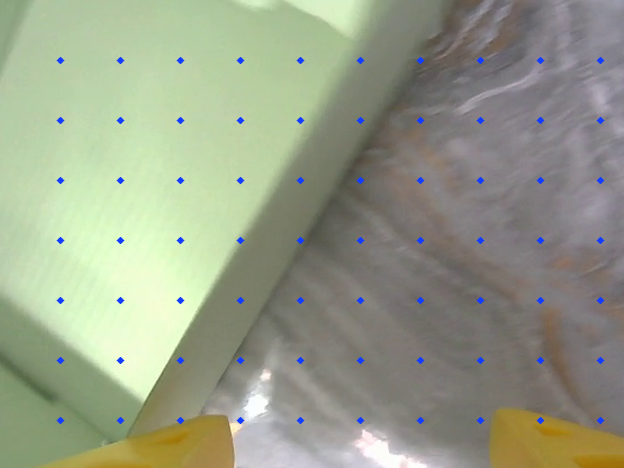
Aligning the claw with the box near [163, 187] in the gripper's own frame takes 0.052 m to the left and 0.041 m up.
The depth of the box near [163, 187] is 0.117 m.
